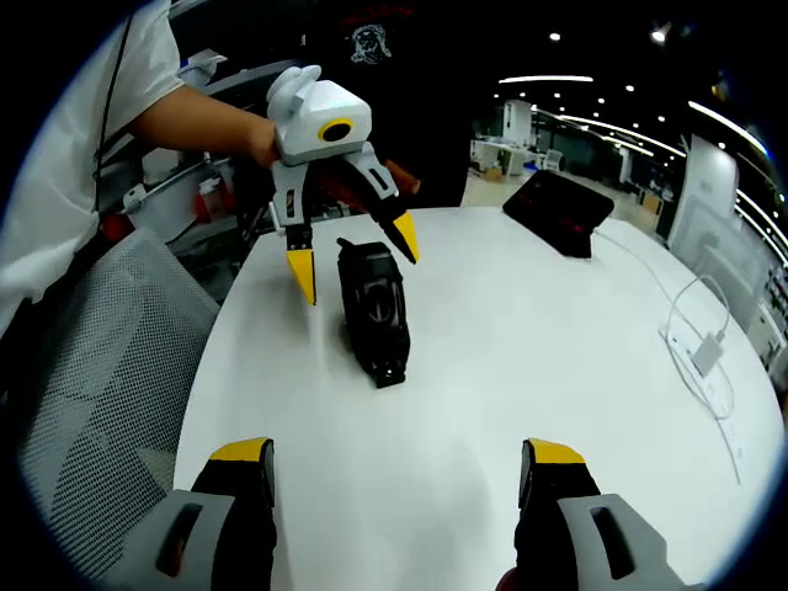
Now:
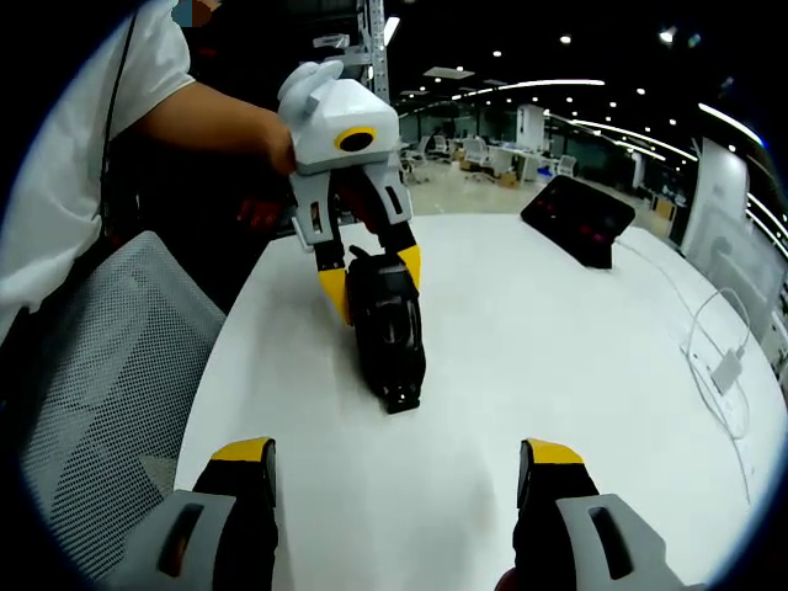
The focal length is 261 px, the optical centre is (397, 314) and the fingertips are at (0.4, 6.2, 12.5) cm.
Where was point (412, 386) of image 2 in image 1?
[398, 362]
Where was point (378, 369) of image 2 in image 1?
[367, 346]
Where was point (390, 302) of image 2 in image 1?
[377, 283]
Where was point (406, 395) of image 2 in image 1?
[393, 370]
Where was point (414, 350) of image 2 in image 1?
[399, 328]
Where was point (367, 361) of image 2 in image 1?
[356, 339]
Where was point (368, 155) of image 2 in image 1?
[348, 145]
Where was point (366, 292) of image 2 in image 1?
[354, 276]
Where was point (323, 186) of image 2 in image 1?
[300, 175]
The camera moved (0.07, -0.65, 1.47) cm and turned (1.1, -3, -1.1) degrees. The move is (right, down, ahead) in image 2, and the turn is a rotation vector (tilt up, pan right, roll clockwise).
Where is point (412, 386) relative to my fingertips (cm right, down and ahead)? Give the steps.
Same point in image 1: (398, 362)
Lens distortion: too large to triangulate
Estimated depth ~ 17.9 cm
Right of the camera ~ 1.1 cm
Down from the camera ~ 5.1 cm
Offset = (right, down, depth) - fingertips = (1.1, 5.1, 17.9) - (0.4, 6.2, 12.5) = (0.7, -1.1, 5.4) cm
Would closing now pinch that exact spot? no
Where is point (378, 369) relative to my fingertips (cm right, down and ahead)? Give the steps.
Same point in image 1: (367, 346)
Lens distortion: too large to triangulate
Estimated depth ~ 17.6 cm
Right of the camera = (x - centre x) * depth / focal length = (378 - 397) * 17.6 / 261 = -1.3 cm
Down from the camera = (y - centre y) * depth / focal length = (369 - 314) * 17.6 / 261 = 3.7 cm
Offset = (right, down, depth) - fingertips = (-1.3, 3.7, 17.6) - (0.4, 6.2, 12.5) = (-1.7, -2.5, 5.1) cm
Would closing now pinch that exact spot? no
